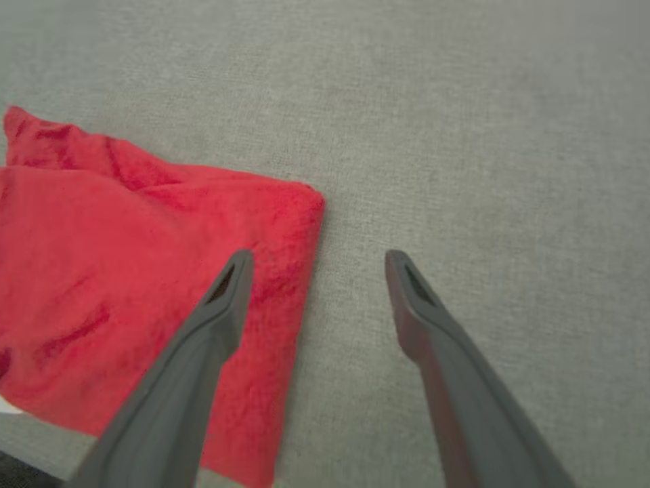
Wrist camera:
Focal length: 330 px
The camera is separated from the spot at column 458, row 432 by 6 cm.
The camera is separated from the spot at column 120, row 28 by 29 cm.
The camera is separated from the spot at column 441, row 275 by 18 cm.
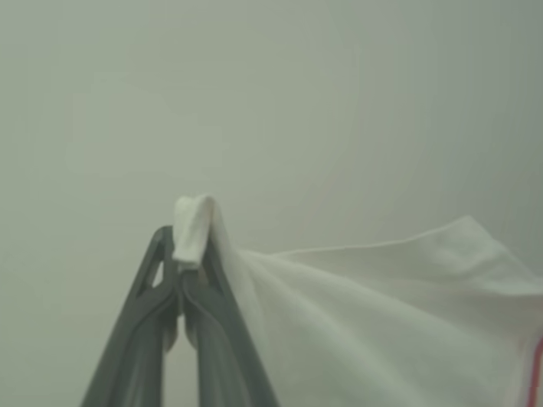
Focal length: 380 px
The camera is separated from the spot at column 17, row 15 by 36 cm.
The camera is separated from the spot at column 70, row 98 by 37 cm.
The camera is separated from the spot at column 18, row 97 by 35 cm.
